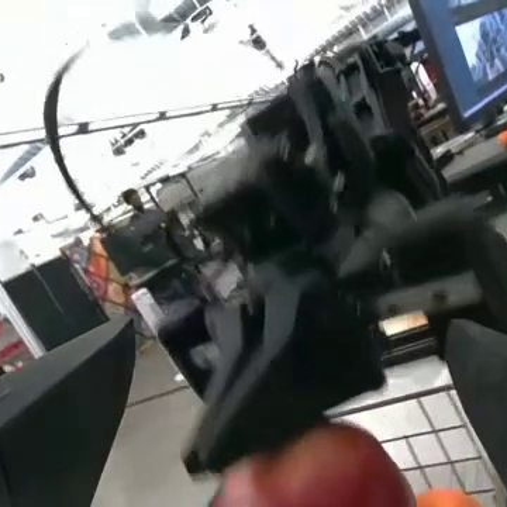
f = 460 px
To line the gripper up with the red fruit at (334, 471), it needs to move 2.0 cm right.
Moving straight along its axis, the tool tip reaches the level of the red fruit at (334, 471) after 3.5 cm.
The gripper-frame vertical offset from the gripper line to the red fruit at (334, 471) comes out to 7.6 cm down.
